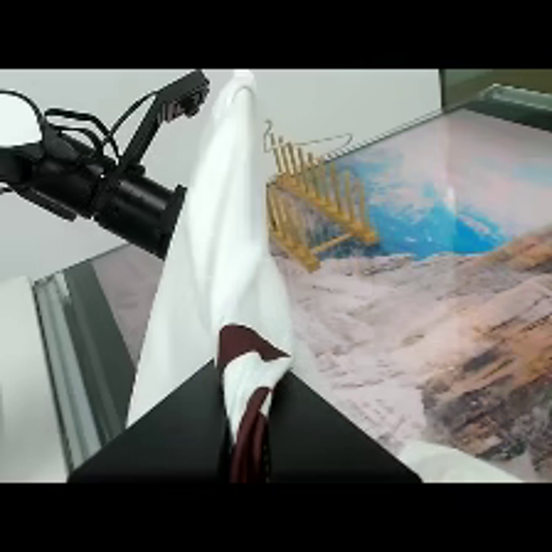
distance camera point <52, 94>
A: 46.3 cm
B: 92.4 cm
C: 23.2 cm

B

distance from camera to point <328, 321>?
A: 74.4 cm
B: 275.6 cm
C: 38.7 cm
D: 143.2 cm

A

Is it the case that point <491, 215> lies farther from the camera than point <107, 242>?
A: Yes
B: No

B

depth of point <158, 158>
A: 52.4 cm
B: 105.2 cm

B

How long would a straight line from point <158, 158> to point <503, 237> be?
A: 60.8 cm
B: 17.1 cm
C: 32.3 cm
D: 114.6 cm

A

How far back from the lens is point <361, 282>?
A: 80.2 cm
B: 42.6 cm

A

